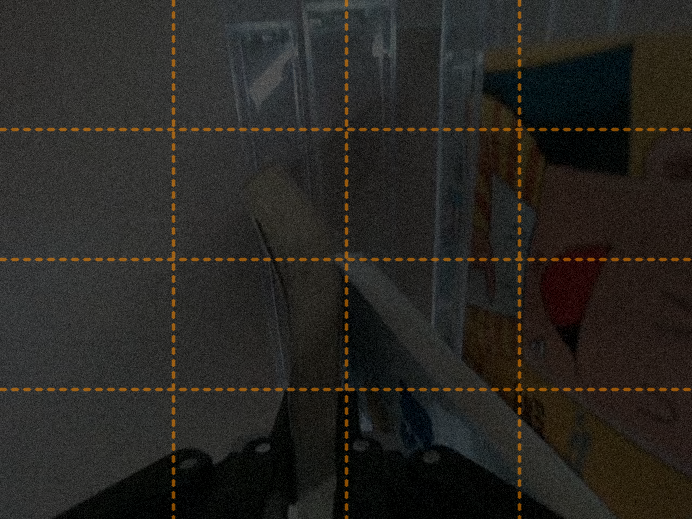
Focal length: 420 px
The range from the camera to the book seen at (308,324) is 0.125 meters.
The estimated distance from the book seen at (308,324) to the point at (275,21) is 0.247 meters.
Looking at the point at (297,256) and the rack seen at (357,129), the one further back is the rack seen at (357,129).
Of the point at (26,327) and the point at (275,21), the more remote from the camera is the point at (26,327).
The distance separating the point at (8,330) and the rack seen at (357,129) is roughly 0.351 meters.
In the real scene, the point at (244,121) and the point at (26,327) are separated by 0.270 meters, point to point.
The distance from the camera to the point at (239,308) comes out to 0.373 meters.
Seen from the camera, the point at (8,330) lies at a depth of 0.367 meters.
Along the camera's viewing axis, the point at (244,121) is 0.311 meters out.
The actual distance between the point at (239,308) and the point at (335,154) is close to 0.160 meters.
